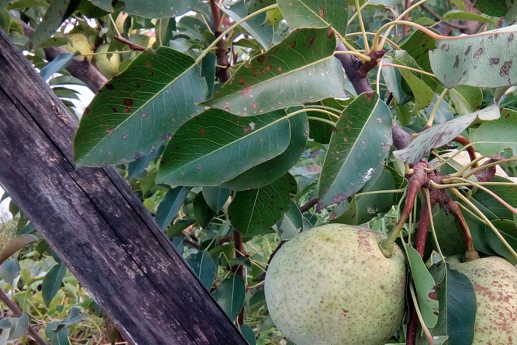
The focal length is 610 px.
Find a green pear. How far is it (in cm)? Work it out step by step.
Pixel: (337, 292)
Edges: (267, 272), (404, 311)
Size in pixels = √((404 − 267)² + (311 − 272)²) = 142 px
True size ≈ 6.6 cm
Distance = focal length × true size / size in pixels = 610 × 6.6 / 142 = 28.4 cm
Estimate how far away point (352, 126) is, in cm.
27.0
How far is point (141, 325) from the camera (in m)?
0.300
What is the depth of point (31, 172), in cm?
28.6
